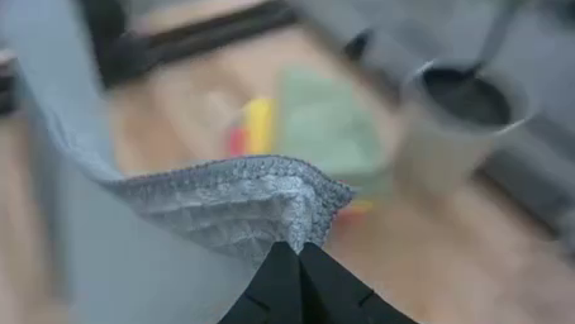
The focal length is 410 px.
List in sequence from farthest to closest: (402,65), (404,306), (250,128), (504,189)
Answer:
(402,65), (504,189), (250,128), (404,306)

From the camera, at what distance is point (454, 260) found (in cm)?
51.3

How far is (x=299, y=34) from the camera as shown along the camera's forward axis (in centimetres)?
81.7

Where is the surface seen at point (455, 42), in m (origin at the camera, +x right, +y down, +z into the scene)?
(0.859, -0.615, 2.236)

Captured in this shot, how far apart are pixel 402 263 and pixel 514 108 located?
0.222 meters

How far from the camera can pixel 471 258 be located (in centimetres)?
51.7

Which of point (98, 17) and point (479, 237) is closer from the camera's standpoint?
point (479, 237)

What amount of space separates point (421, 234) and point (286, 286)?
49.3 cm

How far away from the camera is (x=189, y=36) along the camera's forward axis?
76.3 cm

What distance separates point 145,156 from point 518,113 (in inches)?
18.70

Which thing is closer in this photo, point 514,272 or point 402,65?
point 514,272

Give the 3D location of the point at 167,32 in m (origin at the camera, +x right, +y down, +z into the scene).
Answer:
(-0.225, -0.242, 0.764)

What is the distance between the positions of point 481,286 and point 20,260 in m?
0.545

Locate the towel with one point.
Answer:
(281, 210)

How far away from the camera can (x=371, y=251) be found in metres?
0.509

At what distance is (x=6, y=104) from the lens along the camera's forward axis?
60.2 cm

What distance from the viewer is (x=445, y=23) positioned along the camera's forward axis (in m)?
2.336

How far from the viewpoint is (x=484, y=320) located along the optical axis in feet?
1.525
